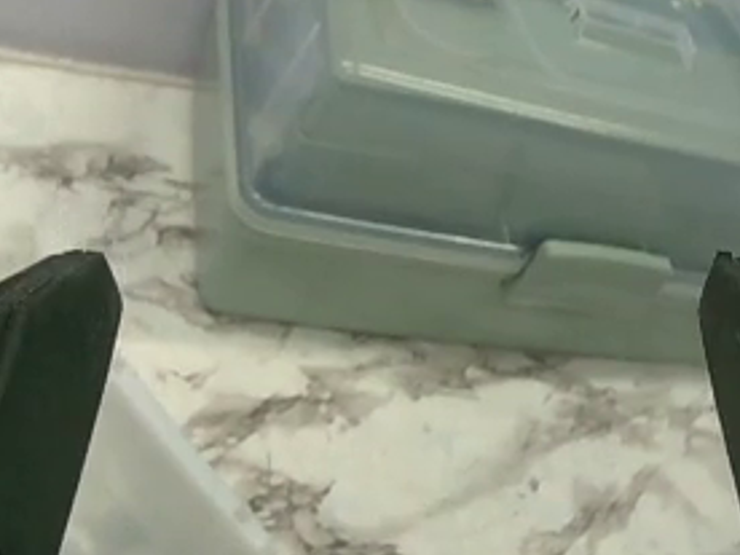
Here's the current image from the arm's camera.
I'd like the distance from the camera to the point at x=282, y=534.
57.2 centimetres
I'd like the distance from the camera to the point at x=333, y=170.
54.3 centimetres
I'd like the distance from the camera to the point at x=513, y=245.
58.9 centimetres
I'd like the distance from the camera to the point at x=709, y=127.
58.7 centimetres
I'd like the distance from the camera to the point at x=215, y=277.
59.8 centimetres
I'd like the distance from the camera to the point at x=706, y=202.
60.4 centimetres
